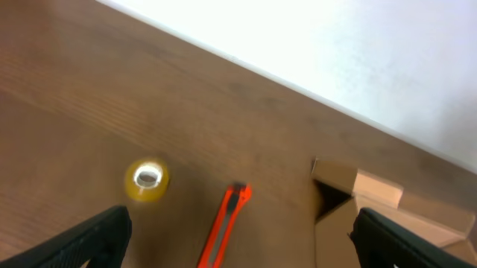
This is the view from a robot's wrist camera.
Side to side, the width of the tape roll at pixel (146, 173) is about 0.054 m.
